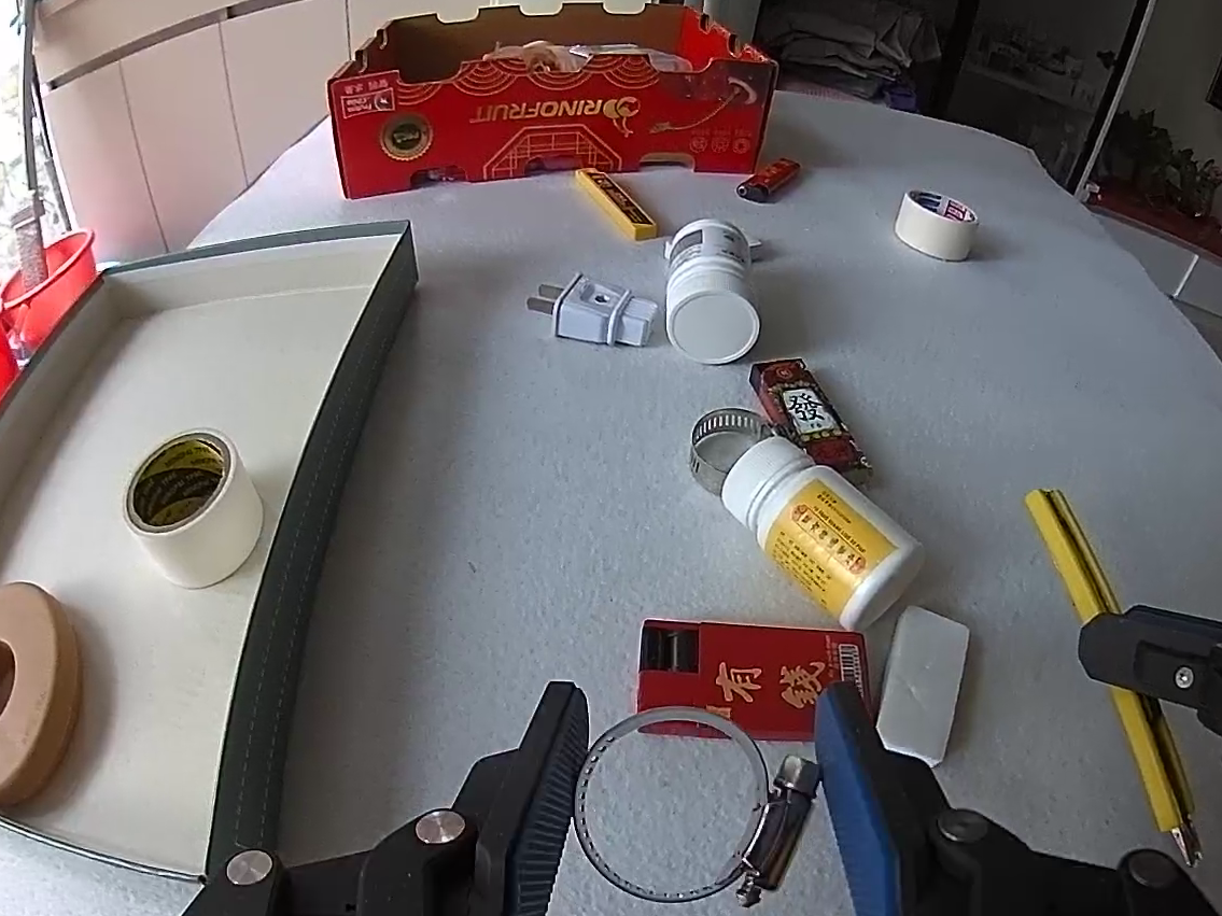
Relative to the camera, the yellow label located at (x=820, y=540) sits at a depth of 192 millimeters.
The span of the yellow label located at (x=820, y=540) from edge to edge is 32 millimeters.
The range from the camera to the white tray located at (x=264, y=341) is 258 millimeters.
